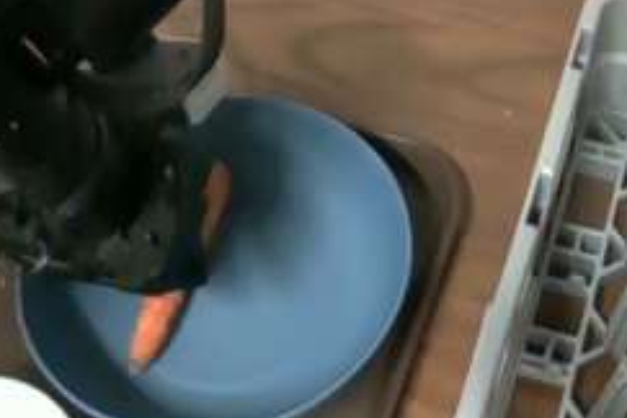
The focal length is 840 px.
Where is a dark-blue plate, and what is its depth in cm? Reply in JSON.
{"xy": [290, 313], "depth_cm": 45.6}
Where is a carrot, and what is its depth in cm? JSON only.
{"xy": [145, 354], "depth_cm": 44.2}
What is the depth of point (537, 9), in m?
0.56
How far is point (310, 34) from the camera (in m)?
0.57
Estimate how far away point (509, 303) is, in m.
0.34
